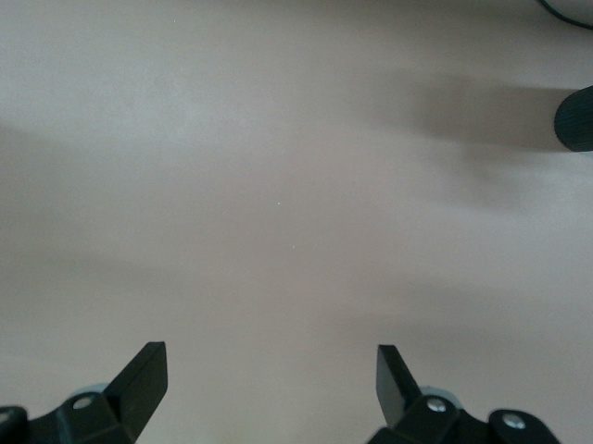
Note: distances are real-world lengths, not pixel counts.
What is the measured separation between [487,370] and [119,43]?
2.689 ft

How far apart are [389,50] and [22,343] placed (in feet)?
2.652

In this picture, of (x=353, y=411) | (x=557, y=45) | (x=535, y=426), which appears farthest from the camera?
(x=353, y=411)

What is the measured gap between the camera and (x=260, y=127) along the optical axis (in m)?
0.575

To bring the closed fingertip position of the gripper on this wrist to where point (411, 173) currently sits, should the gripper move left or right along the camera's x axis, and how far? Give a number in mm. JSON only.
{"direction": "right", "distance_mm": 193}

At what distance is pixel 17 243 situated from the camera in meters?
0.616

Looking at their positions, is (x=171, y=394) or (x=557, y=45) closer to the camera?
(x=557, y=45)

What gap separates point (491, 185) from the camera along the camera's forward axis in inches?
22.61

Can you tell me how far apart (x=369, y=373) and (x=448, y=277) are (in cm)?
21.6

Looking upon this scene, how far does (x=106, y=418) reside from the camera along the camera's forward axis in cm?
10.6

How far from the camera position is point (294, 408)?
0.639 meters

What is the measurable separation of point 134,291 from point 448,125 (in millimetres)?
593

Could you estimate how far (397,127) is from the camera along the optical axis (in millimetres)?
568

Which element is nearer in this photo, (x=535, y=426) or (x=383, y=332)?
(x=535, y=426)

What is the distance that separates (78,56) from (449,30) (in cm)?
58.8

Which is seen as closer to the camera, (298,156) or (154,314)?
(298,156)

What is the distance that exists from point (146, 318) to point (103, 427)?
0.578 metres

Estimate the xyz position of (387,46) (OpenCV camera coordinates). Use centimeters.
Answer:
(13.8, -27.4, 55.2)

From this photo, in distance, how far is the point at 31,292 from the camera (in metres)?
0.628

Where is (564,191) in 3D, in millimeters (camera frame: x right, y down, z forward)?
(428, -51, 572)

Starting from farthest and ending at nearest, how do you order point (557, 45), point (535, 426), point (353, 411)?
point (353, 411) > point (557, 45) > point (535, 426)

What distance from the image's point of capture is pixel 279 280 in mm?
608

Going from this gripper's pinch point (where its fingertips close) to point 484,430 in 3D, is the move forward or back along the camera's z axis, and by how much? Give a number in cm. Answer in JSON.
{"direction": "back", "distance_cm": 6.4}

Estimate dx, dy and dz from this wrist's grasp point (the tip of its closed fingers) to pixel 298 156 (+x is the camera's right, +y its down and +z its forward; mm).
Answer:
(11, -167, 416)

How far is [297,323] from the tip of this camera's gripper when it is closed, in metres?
0.467

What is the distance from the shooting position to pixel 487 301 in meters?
0.600

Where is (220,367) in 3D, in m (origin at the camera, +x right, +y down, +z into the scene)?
(-0.140, 0.256, 0.634)
